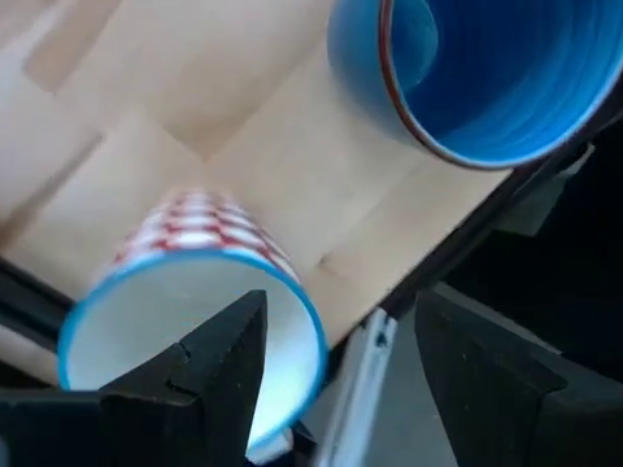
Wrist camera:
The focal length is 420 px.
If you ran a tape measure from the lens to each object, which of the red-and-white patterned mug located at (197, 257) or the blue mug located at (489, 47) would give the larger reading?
The blue mug
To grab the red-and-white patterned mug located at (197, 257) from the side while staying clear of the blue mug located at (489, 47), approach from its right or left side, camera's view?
Left
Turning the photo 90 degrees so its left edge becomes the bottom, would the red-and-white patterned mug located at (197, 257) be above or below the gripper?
Below
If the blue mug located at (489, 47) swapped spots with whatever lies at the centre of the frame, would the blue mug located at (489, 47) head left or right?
Left
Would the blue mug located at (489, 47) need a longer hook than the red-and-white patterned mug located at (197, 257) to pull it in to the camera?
Yes
